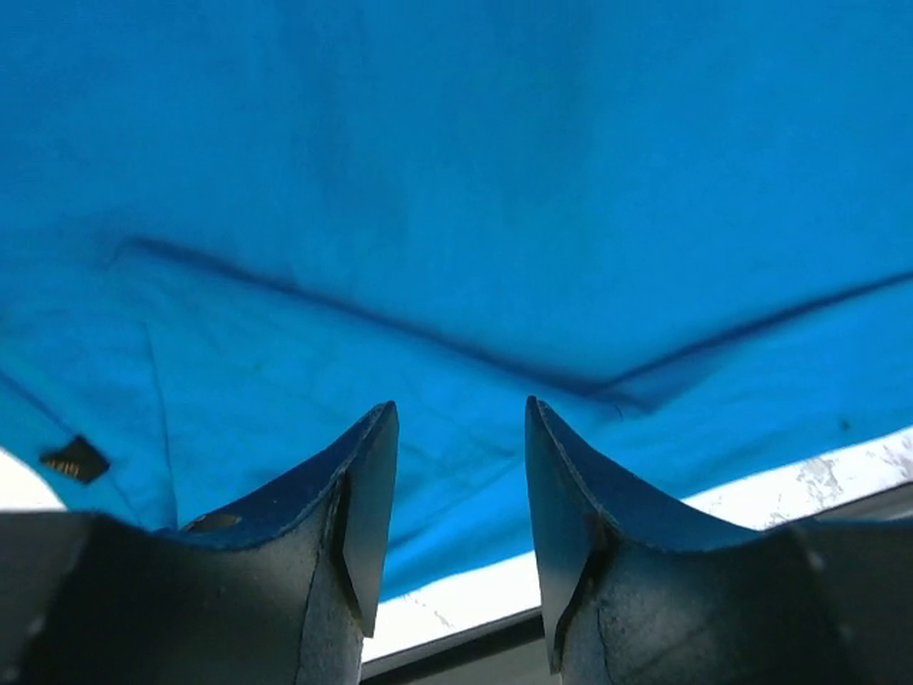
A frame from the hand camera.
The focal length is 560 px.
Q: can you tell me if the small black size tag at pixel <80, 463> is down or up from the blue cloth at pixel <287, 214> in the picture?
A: Down.
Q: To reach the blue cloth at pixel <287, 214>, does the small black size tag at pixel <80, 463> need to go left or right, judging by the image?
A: Right.
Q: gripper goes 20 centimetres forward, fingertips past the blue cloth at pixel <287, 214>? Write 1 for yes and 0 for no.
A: 1
